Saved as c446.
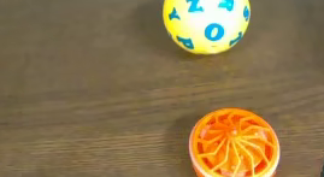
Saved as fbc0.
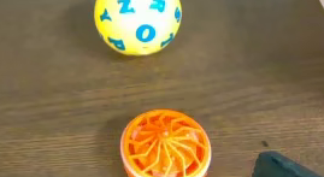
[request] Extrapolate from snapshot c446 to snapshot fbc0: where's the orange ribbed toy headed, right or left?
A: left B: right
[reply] A
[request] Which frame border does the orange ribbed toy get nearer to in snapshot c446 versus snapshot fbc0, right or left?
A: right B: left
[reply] A
